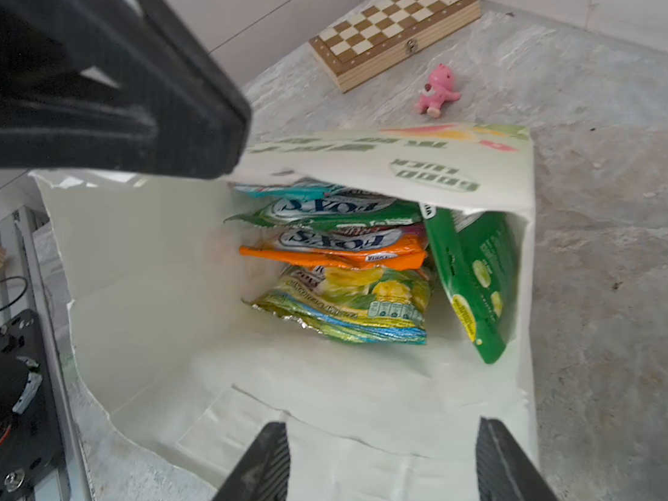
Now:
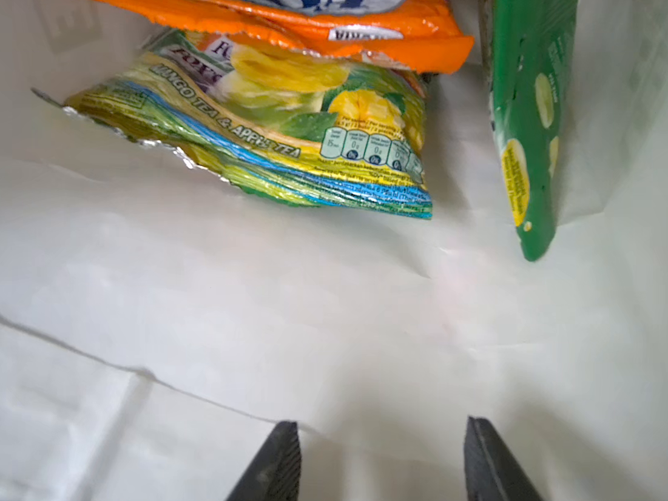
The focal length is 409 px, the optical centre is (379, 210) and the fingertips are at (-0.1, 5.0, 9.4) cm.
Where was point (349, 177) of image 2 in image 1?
[381, 325]
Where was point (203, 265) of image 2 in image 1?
[309, 369]
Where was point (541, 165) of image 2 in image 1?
[482, 307]
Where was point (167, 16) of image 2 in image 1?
[297, 261]
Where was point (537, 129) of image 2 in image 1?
[475, 288]
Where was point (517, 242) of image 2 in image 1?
[477, 352]
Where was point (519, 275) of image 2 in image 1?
[482, 372]
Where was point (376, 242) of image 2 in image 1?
[401, 361]
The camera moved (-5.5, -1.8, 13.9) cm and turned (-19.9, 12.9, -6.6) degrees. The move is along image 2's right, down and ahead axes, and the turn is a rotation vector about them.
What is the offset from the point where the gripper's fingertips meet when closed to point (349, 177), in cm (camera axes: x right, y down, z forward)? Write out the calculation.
Match in image 1: (381, 325)
Lens distortion: small
Corrected for the turn = (381, 325) rotated by (19.9, -12.9, 6.6) degrees = (283, 175)
Disparity in x = 283 - 349 = -66 px
Pixels from centre = 283 - 379 = -96 px
Depth = (focal length * move right - pixels from centre * move ahead) / disparity = (409 * (-5.5) - (-96) * 13.9) / (-66) = (-2249.5 - (-1334.4)) / (-66) = -915.1 / (-66) = 13.9 cm
Right of the camera = (x - centre x) * depth / focal length = (349 - 379) * 13.9 / 409 = -1.0 cm
Down from the camera = (y - centre y) * depth / focal length = (177 - 210) * 13.9 / 409 = -1.1 cm
From the fingertips = (right, down, depth) - fingertips = (-1.0, -1.1, 13.9) - (-0.1, 5.0, 9.4) = (-0.9, -6.1, 4.5) cm
If I closed now, would that point be between the fingertips? no
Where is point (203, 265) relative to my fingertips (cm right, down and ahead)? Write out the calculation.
Match in image 1: (309, 369)
Lens distortion: small, but non-square pixels can throw off triangulation
Depth ~ 12.9 cm
Right of the camera = (x - centre x) * depth / focal length = (203 - 379) * 12.9 / 409 = -5.6 cm
Down from the camera = (y - centre y) * depth / focal length = (265 - 210) * 12.9 / 409 = 1.7 cm
From the fingertips = (right, down, depth) - fingertips = (-5.6, 1.7, 12.9) - (-0.1, 5.0, 9.4) = (-5.5, -3.3, 3.5) cm
If I closed now, would that point be between the fingertips? no
